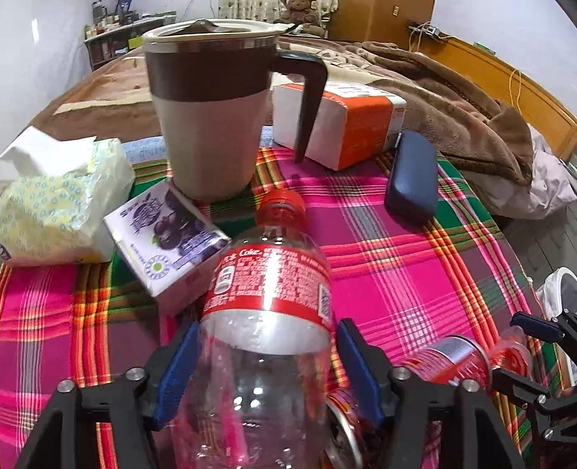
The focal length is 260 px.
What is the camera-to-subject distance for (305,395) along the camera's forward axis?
0.076 metres

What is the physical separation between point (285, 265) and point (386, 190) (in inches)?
6.20

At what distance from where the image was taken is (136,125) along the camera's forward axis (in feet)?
1.243

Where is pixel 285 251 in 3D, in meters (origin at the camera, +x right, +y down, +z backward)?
(-0.001, 0.007, -0.109)

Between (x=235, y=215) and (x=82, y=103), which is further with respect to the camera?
(x=82, y=103)

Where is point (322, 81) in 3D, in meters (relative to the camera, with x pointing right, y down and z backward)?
(0.025, -0.106, -0.152)

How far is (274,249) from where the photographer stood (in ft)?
0.358

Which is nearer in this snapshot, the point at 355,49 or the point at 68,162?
the point at 68,162

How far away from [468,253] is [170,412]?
0.847 ft

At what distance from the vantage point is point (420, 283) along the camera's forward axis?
0.174m

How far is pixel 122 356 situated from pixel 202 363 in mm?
74

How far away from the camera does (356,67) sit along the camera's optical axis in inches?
34.63

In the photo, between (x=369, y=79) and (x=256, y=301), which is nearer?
(x=256, y=301)

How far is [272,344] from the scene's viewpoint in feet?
0.270

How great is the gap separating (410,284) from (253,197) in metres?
0.140

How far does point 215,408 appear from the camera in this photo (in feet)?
0.222

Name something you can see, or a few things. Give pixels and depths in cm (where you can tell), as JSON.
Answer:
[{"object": "purple carton", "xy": [165, 239], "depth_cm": 12.8}, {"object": "tissue pack", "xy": [57, 210], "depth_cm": 11.2}, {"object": "red can", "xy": [439, 364]}, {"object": "empty clear Coke bottle", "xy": [264, 330]}, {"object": "orange-white box", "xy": [339, 123], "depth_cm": 19.5}, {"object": "blue glasses case", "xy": [412, 181]}]

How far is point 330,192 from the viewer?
219 millimetres
